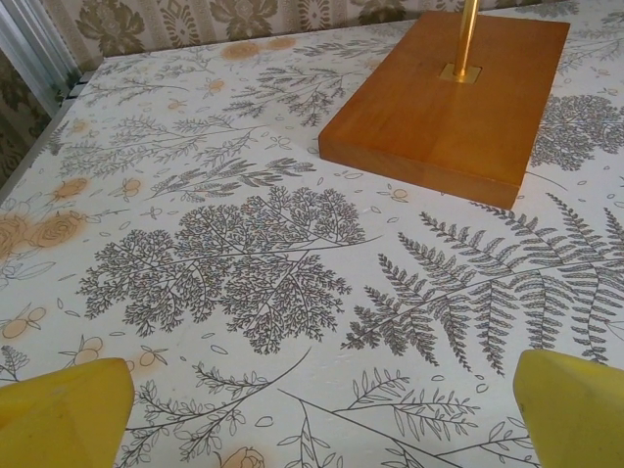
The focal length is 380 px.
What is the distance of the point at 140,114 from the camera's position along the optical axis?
1.050 feet

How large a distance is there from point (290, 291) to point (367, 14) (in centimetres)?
34.1

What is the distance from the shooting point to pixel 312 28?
1.339ft

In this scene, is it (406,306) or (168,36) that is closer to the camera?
(406,306)

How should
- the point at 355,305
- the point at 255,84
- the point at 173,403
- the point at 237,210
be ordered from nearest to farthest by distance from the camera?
the point at 173,403
the point at 355,305
the point at 237,210
the point at 255,84

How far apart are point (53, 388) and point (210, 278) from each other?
126 mm

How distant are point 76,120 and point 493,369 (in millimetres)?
357

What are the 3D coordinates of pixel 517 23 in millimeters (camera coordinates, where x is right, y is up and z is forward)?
(172, 176, 315)

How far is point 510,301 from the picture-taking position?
0.173m

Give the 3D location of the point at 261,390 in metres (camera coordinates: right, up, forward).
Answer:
(-0.021, -0.066, 0.160)

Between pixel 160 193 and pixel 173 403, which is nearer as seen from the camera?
pixel 173 403

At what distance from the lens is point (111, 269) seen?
21.2 cm

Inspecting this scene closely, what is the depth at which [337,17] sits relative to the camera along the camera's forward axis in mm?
401

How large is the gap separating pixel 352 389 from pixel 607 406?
0.101m

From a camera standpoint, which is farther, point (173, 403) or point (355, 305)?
point (355, 305)

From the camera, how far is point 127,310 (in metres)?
0.193

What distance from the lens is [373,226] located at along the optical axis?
0.692 feet

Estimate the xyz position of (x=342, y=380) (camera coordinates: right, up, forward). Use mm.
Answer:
(13, -61, 159)

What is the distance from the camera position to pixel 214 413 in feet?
0.510

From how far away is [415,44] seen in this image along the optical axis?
309 mm

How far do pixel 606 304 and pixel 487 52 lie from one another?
0.695ft

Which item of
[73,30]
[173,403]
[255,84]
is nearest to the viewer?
[173,403]

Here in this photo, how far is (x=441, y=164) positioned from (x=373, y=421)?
0.458ft
